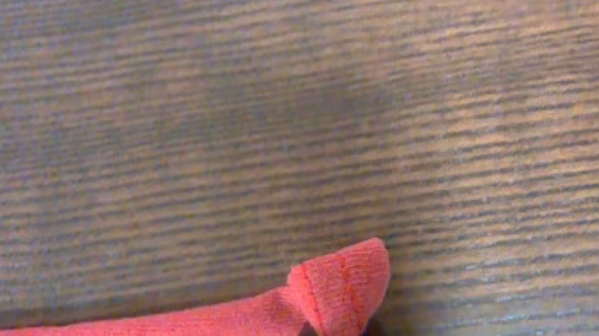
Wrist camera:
The picture puts the point at [437, 39] at a depth of ten centimetres.
The picture puts the point at [235, 45] at a depth of eleven centimetres.
The picture puts the point at [96, 202] at a depth of eleven centimetres.
The picture puts the point at [447, 288] at a depth of ten centimetres.
The picture puts the point at [137, 191] at a depth of eleven centimetres.
The picture puts the point at [108, 202] at a depth of eleven centimetres.
The depth of the point at [173, 217] is eleven centimetres.
